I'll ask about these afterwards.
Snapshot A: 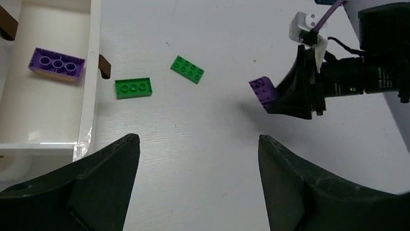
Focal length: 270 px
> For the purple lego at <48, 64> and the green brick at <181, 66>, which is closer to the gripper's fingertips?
The purple lego
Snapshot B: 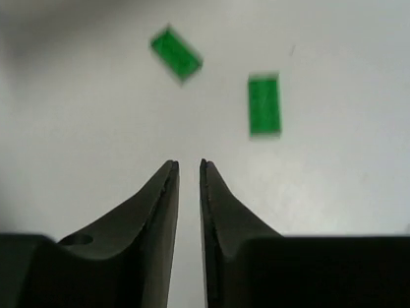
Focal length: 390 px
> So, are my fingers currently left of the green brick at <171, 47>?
No
